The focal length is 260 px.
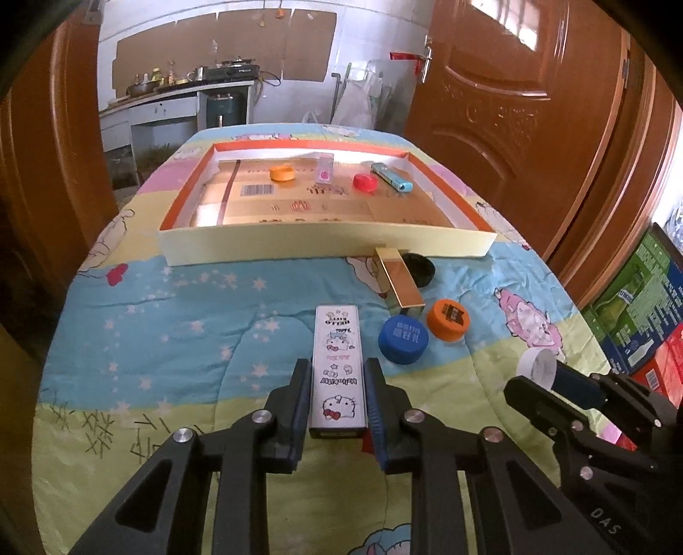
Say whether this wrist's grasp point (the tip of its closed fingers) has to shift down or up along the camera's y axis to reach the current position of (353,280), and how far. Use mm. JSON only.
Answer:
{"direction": "up", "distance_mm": 48}

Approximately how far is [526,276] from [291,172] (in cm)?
29.6

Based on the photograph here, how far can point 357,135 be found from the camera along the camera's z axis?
1.712ft

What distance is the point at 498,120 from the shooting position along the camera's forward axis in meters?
0.507

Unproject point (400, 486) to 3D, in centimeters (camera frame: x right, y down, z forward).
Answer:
(3.0, 9.2, 10.3)

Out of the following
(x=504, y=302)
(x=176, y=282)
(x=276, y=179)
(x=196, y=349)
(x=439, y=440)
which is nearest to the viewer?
(x=439, y=440)

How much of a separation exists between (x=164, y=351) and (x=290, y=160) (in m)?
0.304

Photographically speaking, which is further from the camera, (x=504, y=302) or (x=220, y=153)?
(x=220, y=153)

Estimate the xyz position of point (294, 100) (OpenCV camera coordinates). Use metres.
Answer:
(-0.334, -1.491, 1.539)

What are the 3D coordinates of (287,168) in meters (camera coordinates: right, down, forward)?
(-0.061, -0.153, 0.278)

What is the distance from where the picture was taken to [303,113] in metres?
1.630

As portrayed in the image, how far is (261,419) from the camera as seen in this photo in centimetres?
7.7

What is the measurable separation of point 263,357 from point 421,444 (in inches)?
3.94

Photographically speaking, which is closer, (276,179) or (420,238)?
(420,238)

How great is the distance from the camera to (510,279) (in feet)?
0.753

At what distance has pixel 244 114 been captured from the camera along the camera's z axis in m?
1.294

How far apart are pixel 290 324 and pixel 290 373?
1.31 inches

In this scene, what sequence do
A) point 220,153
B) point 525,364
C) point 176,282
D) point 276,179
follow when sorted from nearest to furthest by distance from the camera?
point 525,364 < point 176,282 < point 276,179 < point 220,153

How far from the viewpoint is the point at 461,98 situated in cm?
61.1

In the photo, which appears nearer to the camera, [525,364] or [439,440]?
[439,440]

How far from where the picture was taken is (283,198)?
0.250 meters

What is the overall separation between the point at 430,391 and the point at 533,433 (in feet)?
0.284

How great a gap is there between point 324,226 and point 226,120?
1698 mm

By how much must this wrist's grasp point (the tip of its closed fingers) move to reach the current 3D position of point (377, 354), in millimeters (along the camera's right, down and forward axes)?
(23, -1, 22)

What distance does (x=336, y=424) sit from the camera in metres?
0.104

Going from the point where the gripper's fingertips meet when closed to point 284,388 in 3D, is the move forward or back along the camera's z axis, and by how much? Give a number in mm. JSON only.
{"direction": "back", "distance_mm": 32}

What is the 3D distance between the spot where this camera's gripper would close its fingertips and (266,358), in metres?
0.042
